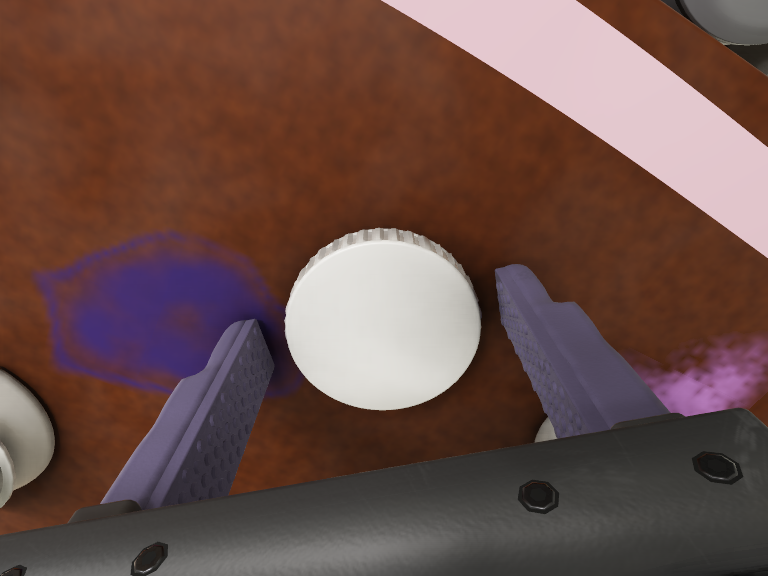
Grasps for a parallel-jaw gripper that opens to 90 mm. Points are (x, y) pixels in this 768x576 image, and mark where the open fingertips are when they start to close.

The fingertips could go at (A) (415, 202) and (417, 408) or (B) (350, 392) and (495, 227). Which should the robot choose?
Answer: A

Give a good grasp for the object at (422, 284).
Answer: [[300, 210], [472, 389]]

